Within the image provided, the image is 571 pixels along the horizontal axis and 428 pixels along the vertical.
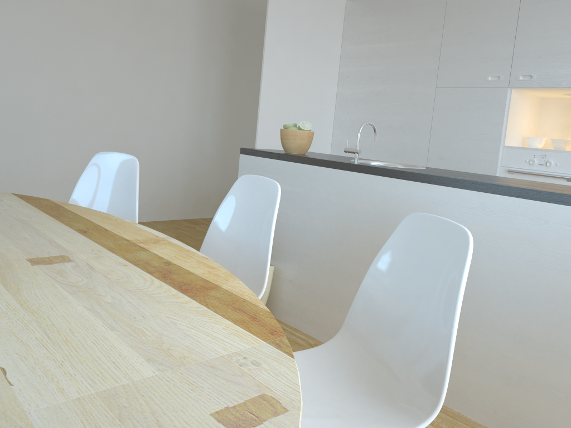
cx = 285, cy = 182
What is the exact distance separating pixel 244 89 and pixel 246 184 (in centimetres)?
405

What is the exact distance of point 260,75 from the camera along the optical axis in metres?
5.94

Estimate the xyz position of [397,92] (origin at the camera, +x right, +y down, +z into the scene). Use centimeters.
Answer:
(99, -80, 438)

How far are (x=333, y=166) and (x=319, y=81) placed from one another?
7.75 feet

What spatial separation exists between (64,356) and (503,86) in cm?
368

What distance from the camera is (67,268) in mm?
1116

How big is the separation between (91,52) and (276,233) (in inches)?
113

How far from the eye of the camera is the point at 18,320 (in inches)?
32.3

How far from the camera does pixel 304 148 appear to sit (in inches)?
115

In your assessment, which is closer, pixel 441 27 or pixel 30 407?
pixel 30 407

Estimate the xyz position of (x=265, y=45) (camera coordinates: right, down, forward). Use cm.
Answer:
(-17, -117, 423)

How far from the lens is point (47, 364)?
27.1 inches

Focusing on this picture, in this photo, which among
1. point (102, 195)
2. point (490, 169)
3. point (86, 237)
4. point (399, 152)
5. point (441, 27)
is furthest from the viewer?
point (399, 152)

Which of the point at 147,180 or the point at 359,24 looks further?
the point at 147,180

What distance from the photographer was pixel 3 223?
149 centimetres

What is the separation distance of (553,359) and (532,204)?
0.56m

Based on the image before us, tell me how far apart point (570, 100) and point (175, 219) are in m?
3.93

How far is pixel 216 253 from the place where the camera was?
1945mm

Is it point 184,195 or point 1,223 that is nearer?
point 1,223

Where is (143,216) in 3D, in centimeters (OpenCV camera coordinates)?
(-149, 35, 516)

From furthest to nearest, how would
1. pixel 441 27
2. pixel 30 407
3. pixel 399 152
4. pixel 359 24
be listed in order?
pixel 359 24, pixel 399 152, pixel 441 27, pixel 30 407

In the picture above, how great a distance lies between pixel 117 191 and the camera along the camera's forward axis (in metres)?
2.39

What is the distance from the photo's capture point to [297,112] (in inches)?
180
